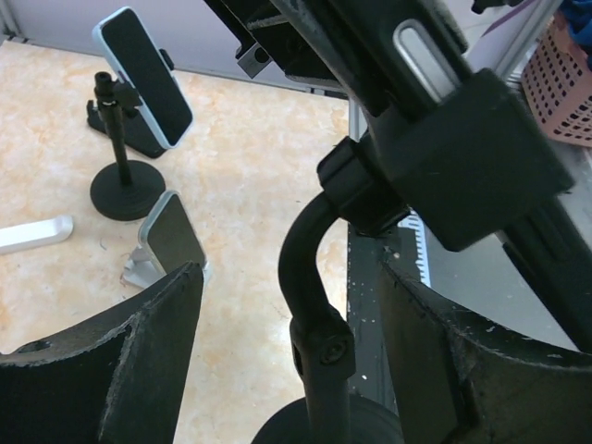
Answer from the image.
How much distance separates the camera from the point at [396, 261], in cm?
62.6 centimeters
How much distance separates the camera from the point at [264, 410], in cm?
48.5 centimeters
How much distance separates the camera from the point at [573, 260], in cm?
8.4 centimeters
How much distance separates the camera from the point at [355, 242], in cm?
63.8 centimeters
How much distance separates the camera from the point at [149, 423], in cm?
9.4 centimeters
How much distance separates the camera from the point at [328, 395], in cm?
12.3 centimeters
